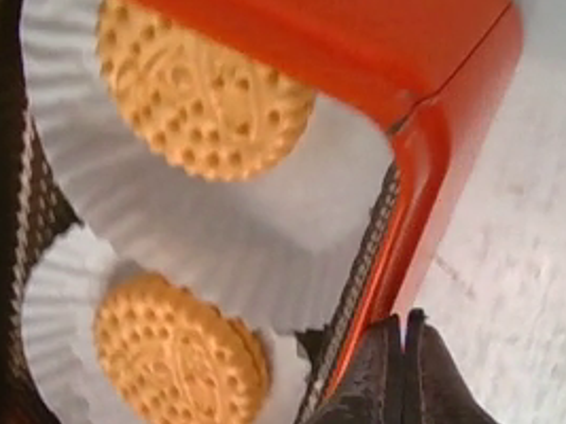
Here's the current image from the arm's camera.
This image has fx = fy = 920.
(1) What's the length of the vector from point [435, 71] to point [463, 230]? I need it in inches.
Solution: 2.9 in
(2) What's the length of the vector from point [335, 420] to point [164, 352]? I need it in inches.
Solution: 5.3 in
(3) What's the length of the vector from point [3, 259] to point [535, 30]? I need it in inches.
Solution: 5.7 in
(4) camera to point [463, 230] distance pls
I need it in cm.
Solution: 19.3 cm
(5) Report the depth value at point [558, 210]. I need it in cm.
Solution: 18.1 cm
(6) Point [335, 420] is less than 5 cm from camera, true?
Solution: no
